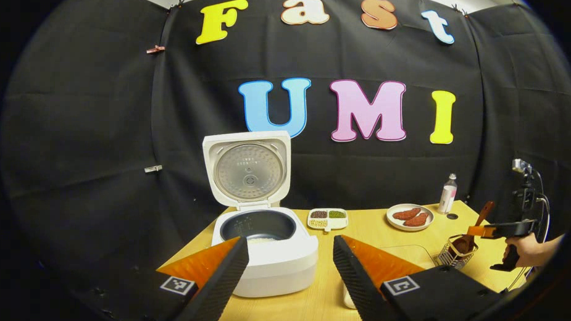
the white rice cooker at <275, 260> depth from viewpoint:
12.8in.
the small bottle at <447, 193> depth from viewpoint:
24.0in.
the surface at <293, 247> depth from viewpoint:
14.1in.
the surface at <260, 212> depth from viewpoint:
22.8in.
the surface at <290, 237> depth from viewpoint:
17.4in.
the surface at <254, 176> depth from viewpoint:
22.6in.
